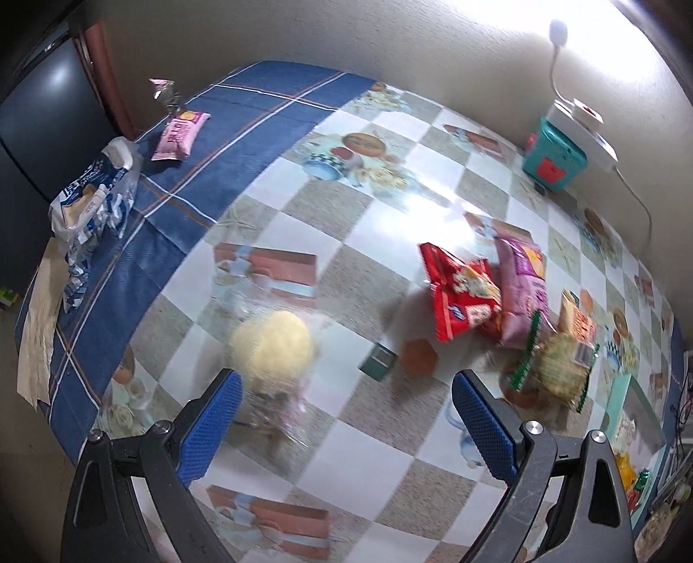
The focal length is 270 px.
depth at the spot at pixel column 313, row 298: 200 millimetres
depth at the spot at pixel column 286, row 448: 160 millimetres
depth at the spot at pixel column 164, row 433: 61 millimetres
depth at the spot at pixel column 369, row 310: 200 millimetres
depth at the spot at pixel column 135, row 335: 175 millimetres
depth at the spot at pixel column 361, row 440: 167 millimetres
